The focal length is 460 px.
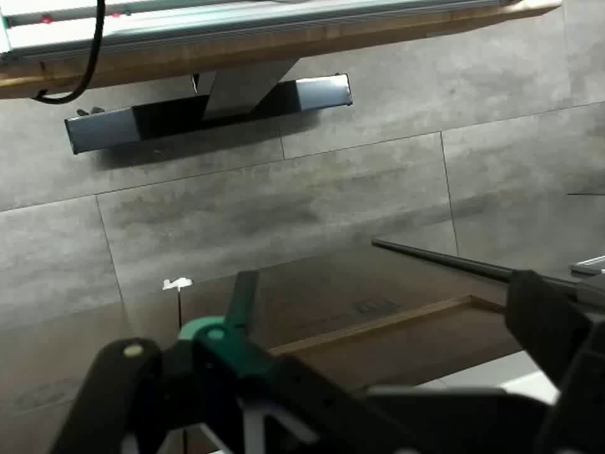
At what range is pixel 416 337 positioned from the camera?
18.51 inches

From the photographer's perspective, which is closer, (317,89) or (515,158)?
(317,89)

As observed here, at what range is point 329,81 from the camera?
984 mm

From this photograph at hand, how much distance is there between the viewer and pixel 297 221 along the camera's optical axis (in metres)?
1.075

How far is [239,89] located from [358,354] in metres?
0.410

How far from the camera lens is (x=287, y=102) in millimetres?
963

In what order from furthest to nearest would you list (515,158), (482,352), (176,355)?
(515,158) → (482,352) → (176,355)

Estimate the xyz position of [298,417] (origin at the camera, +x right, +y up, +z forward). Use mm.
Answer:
(-1, -34, 82)

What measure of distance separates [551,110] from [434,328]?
992 millimetres

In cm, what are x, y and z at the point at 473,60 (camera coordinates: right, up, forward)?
(42.6, 41.5, 116.2)

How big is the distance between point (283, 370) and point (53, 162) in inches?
39.56

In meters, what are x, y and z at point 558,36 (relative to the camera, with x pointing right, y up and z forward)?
(0.664, 0.496, 1.214)

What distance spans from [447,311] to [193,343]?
0.456 meters

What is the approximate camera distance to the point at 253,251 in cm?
105.4

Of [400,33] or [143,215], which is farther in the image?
[143,215]

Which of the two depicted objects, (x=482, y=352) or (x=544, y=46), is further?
(x=544, y=46)

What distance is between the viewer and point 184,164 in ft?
3.305

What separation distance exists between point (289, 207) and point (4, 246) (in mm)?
597

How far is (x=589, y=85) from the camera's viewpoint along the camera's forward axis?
124.6 centimetres

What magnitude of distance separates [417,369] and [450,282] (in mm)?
258

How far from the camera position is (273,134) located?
1051 millimetres

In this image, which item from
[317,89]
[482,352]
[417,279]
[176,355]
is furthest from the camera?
[317,89]

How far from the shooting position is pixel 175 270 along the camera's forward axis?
1015mm
